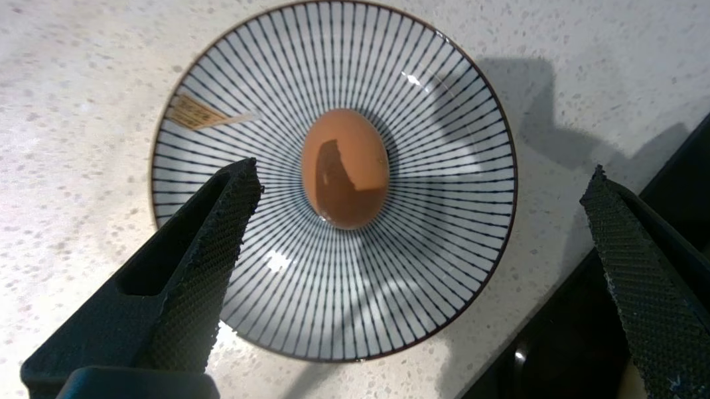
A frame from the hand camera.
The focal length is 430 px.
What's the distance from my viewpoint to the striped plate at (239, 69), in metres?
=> ~0.219 m
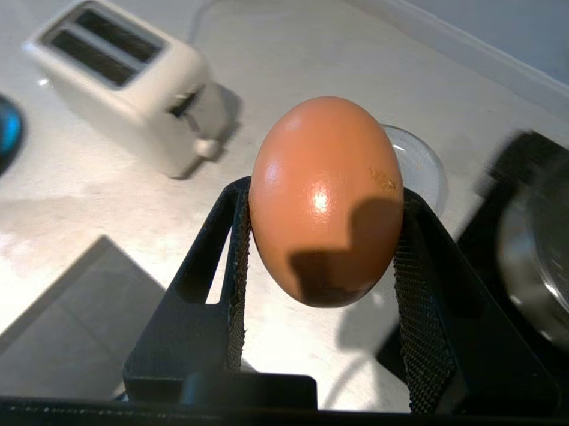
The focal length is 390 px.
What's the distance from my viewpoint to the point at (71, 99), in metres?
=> ~0.522 m
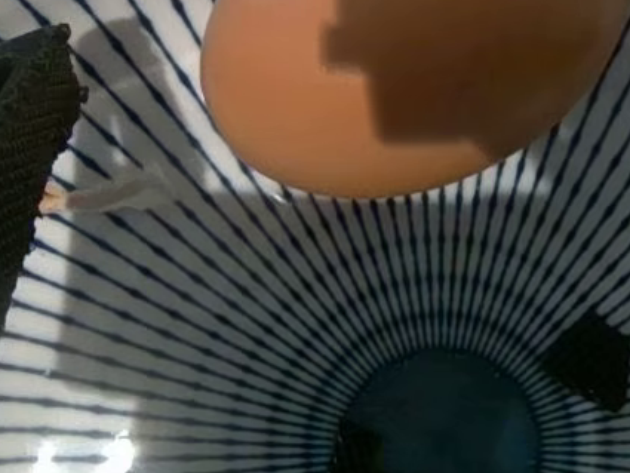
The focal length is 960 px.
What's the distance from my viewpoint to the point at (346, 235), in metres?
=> ~0.146 m
